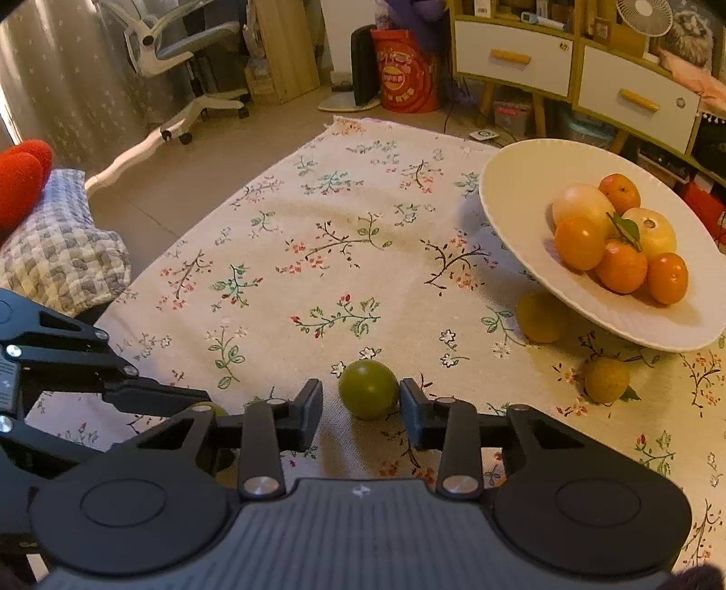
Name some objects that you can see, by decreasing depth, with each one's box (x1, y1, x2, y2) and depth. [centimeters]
- red bucket: [371, 30, 440, 113]; 99.6 cm
- white drawer cabinet: [455, 20, 573, 97]; 65.5 cm
- yellow round fruit: [552, 183, 615, 239]; 17.9 cm
- yellow round fruit: [515, 291, 569, 344]; 16.6 cm
- yellow round fruit: [584, 357, 630, 403]; 13.7 cm

